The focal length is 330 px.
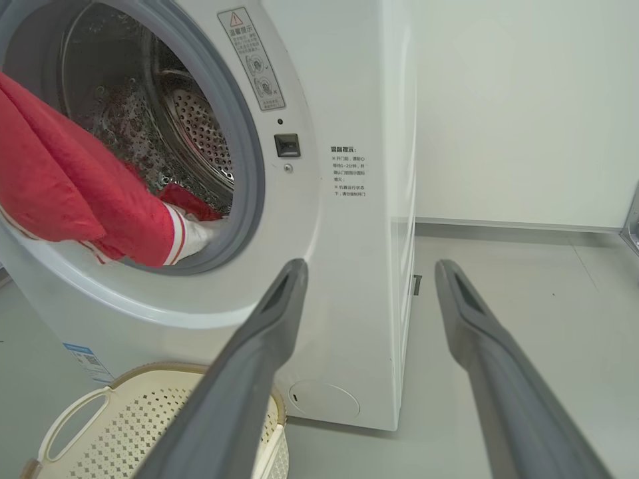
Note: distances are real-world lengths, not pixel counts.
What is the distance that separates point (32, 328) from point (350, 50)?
38.28 inches

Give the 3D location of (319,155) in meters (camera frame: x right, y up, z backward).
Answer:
(0.000, 0.068, -0.263)

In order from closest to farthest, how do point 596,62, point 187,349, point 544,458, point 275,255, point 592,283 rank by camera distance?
point 544,458, point 275,255, point 187,349, point 596,62, point 592,283

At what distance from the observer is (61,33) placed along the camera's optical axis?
14.06 inches

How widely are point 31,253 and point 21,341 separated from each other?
19.57 inches

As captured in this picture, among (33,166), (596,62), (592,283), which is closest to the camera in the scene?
(33,166)

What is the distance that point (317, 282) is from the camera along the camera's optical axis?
0.338m

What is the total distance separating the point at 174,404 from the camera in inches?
20.30

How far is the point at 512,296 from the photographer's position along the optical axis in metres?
0.689

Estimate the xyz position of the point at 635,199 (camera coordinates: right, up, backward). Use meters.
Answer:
(0.746, 0.095, -0.682)

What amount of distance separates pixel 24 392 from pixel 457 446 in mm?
781

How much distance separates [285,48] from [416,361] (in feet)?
1.778

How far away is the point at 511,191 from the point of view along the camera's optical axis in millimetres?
772

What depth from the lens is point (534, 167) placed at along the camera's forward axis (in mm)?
722

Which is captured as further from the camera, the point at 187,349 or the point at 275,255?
the point at 187,349

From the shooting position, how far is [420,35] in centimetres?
65.7

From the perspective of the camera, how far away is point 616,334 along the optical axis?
22.16 inches

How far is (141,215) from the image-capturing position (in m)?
0.300

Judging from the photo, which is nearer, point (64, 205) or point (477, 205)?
point (64, 205)

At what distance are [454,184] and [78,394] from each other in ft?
2.972

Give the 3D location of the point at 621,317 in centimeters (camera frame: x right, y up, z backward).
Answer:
(61.5, -16.0, -59.5)

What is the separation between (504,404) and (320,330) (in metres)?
0.329

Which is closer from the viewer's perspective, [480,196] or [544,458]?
[544,458]
